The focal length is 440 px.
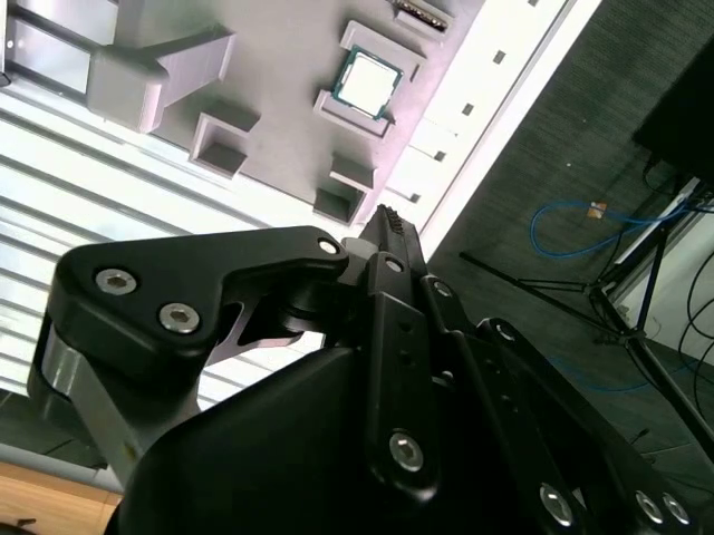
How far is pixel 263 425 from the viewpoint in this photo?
67mm

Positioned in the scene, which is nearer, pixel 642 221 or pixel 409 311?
pixel 409 311

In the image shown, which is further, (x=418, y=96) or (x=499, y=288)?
(x=499, y=288)

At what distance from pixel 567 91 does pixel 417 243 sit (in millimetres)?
1169

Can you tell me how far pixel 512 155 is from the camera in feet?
3.967

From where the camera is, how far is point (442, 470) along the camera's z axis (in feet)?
0.222

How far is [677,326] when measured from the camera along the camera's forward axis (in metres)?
1.330

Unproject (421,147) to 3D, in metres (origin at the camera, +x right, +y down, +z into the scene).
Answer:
(0.051, -0.091, 0.345)

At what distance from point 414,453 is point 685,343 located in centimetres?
166.7

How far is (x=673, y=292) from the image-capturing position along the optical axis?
4.152ft

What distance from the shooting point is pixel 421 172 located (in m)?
0.356

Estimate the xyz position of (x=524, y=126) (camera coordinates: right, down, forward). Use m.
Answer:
(0.449, -0.366, 1.168)

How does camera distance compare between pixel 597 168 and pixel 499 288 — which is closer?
pixel 597 168

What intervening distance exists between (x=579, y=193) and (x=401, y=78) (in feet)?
3.730

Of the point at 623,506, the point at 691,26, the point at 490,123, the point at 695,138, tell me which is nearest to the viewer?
the point at 623,506

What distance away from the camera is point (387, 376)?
80mm

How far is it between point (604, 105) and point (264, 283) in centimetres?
128.9

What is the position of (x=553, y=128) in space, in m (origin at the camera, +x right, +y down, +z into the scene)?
(0.526, -0.360, 1.166)

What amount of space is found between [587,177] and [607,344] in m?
0.660

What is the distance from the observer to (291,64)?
1.012 ft

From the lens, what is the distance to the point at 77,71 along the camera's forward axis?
0.322 m

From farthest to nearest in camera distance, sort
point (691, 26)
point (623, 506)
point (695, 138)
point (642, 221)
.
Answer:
1. point (642, 221)
2. point (695, 138)
3. point (691, 26)
4. point (623, 506)

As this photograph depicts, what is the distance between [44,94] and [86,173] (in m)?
0.064
